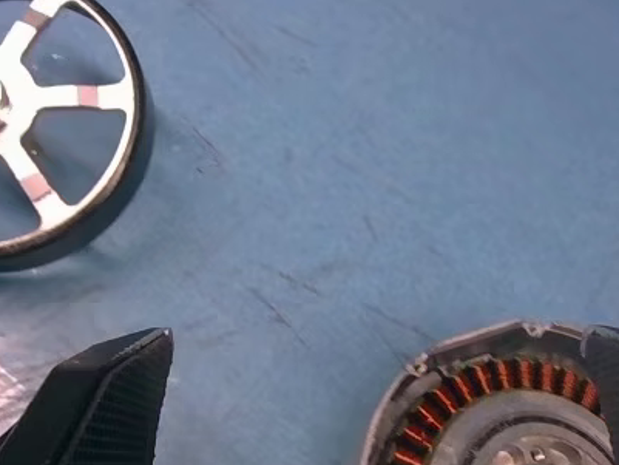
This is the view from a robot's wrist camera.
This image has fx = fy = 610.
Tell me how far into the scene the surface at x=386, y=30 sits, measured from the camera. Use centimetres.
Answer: 26.0 centimetres.
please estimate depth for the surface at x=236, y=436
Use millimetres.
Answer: 163 millimetres.
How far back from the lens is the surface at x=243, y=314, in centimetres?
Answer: 18.3 centimetres.
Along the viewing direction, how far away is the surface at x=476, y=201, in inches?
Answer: 8.9 inches.
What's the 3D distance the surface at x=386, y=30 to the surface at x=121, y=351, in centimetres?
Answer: 21.1 centimetres.
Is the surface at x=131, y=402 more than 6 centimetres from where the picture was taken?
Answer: Yes.
